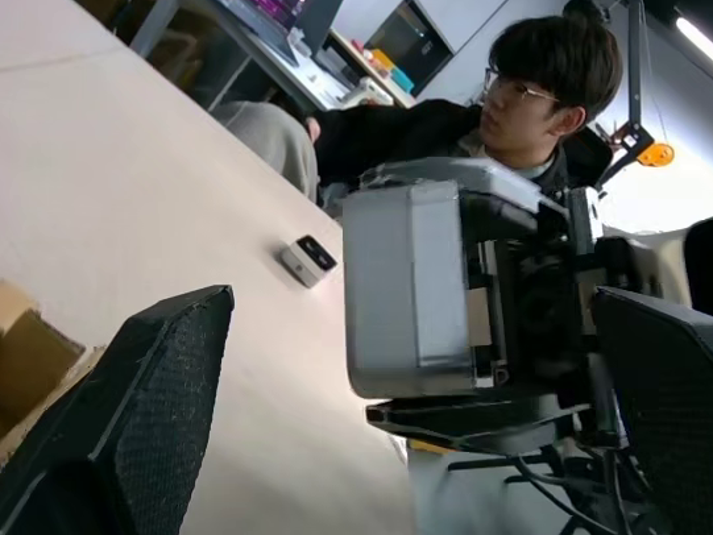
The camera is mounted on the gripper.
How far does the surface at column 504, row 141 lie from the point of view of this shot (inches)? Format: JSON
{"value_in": 36.8}
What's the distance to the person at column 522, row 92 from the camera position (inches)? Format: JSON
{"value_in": 35.1}
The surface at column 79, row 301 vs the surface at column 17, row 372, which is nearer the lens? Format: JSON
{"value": "surface at column 17, row 372"}
